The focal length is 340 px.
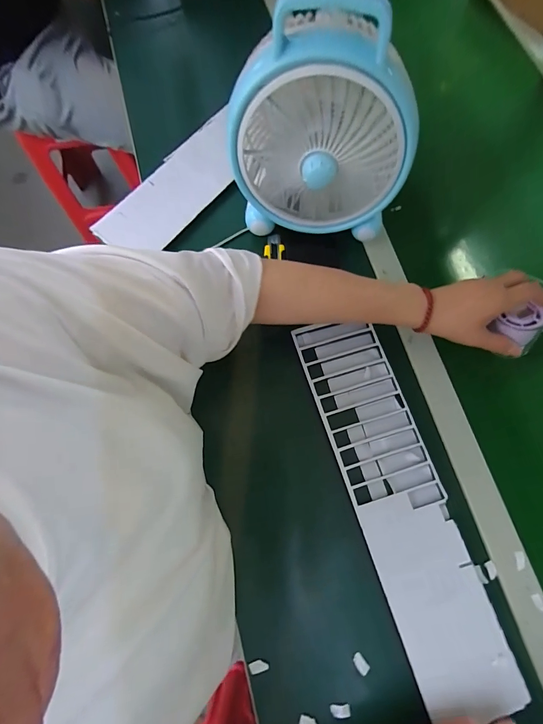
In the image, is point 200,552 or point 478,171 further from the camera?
point 478,171

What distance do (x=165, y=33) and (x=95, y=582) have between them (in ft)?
3.238

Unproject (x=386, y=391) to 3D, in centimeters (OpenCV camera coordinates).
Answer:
(15.2, 4.0, 43.4)

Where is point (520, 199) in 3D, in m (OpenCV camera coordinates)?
(0.622, -0.399, 0.825)

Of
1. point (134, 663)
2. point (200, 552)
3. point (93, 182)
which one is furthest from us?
point (93, 182)

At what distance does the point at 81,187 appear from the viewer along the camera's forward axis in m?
1.486

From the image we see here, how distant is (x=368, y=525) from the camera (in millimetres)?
384

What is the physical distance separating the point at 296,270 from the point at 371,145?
158 millimetres

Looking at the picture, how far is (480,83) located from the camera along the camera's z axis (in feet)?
2.623

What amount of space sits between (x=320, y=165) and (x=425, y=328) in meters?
0.215

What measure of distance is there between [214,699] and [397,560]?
829 mm

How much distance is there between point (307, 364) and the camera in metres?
0.450

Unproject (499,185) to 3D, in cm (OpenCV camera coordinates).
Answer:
(58.7, -44.6, 85.5)

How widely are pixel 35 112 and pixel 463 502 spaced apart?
1.216 m

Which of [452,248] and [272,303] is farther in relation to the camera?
[452,248]

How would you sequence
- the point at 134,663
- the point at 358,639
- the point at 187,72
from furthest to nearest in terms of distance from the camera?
the point at 187,72 → the point at 358,639 → the point at 134,663

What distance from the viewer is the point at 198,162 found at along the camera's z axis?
541mm

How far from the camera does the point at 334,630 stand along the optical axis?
1.207 ft

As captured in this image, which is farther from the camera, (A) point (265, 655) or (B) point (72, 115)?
(B) point (72, 115)

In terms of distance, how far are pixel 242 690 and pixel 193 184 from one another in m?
1.162

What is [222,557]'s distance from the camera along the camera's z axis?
34.9 centimetres

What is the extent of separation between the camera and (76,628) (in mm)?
204

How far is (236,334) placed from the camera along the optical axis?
380 millimetres
